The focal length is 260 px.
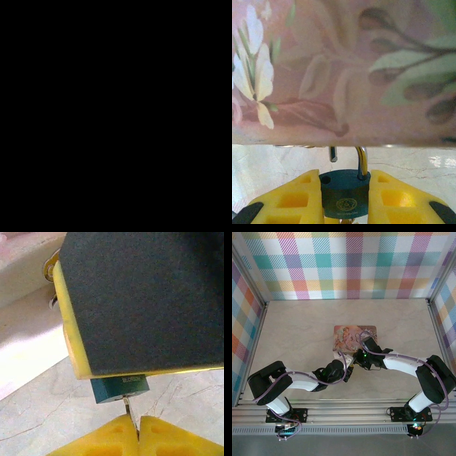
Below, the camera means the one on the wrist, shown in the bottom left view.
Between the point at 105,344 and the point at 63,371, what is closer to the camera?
the point at 105,344

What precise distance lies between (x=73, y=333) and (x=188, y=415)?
0.101 meters

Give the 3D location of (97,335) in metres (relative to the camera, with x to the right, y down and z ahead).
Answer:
(-0.003, -0.002, 0.063)

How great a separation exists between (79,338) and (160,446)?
37mm

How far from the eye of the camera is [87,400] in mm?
148

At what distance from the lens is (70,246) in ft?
0.230

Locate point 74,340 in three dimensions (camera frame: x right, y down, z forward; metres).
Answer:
(-0.010, -0.001, 0.071)

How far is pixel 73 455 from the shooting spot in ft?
0.221

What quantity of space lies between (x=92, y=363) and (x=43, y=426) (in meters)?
0.090

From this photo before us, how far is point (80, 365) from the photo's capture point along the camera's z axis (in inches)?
2.71

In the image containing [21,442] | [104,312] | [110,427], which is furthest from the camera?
[21,442]

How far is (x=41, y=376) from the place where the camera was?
0.155 meters

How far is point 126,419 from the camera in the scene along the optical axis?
0.290 ft

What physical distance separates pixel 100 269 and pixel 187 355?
31mm

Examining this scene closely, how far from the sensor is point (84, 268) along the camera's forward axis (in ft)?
0.215

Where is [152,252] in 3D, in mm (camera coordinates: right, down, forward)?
(8, -17, 47)

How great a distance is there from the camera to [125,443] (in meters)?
0.072

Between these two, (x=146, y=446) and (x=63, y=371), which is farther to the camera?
(x=63, y=371)

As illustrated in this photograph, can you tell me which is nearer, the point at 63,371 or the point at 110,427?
the point at 110,427

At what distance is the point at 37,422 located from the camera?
5.59 inches

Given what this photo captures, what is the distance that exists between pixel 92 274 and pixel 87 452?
4.8cm

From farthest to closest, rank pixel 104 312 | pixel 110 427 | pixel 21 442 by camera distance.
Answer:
pixel 21 442, pixel 110 427, pixel 104 312
